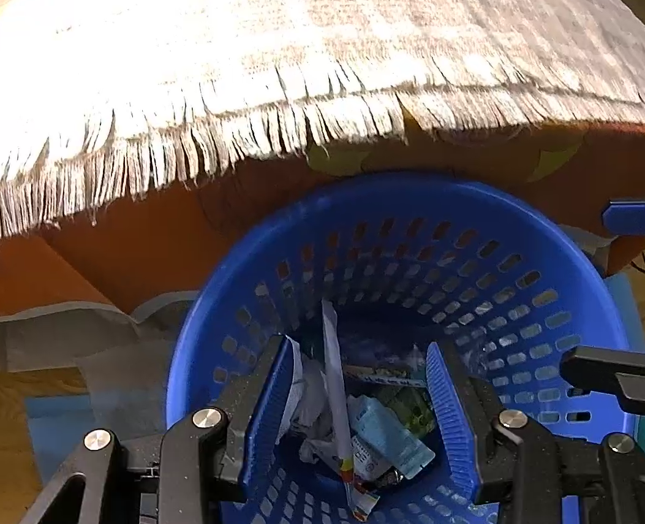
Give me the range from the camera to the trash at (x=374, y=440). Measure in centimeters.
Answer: about 32.5 cm
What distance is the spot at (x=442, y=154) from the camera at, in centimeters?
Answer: about 17.2 cm
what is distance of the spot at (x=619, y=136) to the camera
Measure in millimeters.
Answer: about 176 mm
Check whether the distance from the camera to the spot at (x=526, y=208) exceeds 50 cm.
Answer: no
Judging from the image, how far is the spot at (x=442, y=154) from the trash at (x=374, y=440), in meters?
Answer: about 0.269 m
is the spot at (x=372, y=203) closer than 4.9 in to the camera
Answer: no
